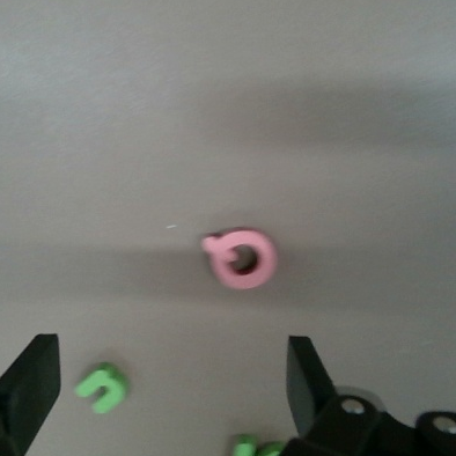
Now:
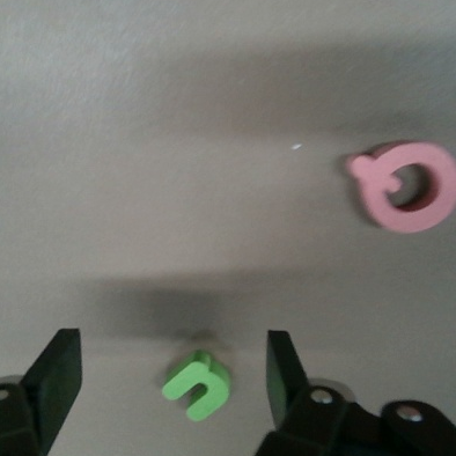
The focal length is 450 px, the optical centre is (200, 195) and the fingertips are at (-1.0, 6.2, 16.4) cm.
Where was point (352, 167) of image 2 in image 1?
[204, 243]
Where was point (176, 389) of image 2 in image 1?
[86, 389]
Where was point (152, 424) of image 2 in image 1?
[68, 414]
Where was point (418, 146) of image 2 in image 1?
[247, 232]
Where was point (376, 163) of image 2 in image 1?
[218, 242]
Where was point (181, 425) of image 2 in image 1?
[88, 416]
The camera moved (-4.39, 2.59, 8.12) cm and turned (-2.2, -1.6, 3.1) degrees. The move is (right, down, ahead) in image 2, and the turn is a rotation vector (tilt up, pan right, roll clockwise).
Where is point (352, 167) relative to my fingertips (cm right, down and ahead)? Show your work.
Match in image 1: (204, 243)
Lens distortion: small
Without the rotation = (204, 243) rotated by (2.2, 1.6, -3.1) degrees = (219, 225)
Shift in x = 219 - 352 = -133 px
Pixels from centre = 219 - 200 = 19 px
Depth = (focal length * move right - pixels from centre * move ahead) / shift = (450 * (-4.39) - 19 * 8.12) / (-133) = (-1975.5 - 154.28) / (-133) = -2129.78 / (-133) = 16.0 cm
Right of the camera = (x - centre x) * depth / focal length = (352 - 200) * 16.0 / 450 = 5.4 cm
Down from the camera = (y - centre y) * depth / focal length = (167 - 195) * 16.0 / 450 = -1.0 cm
From the fingertips = (right, down, depth) - fingertips = (5.4, -1.0, 16.0) - (-1.0, 6.2, 16.4) = (6.4, -7.2, -0.4) cm
Would closing now pinch that exact spot? no
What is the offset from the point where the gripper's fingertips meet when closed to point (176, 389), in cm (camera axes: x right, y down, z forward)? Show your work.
Match in image 1: (86, 389)
Lens distortion: small
Without the rotation = (86, 389) rotated by (2.2, 1.6, -3.1) degrees = (111, 373)
Shift in x = 111 - 176 = -65 px
Pixels from centre = 111 - 200 = -89 px
Depth = (focal length * move right - pixels from centre * move ahead) / shift = (450 * (-4.39) - (-89) * 8.12) / (-65) = (-1975.5 - (-722.68)) / (-65) = -1252.82 / (-65) = 19.3 cm
Right of the camera = (x - centre x) * depth / focal length = (176 - 200) * 19.3 / 450 = -1.0 cm
Down from the camera = (y - centre y) * depth / focal length = (389 - 195) * 19.3 / 450 = 8.3 cm
From the fingertips = (right, down, depth) - fingertips = (-1.0, 8.3, 19.3) - (-1.0, 6.2, 16.4) = (0.0, 2.1, 2.9) cm
Would closing now pinch that exact spot? no
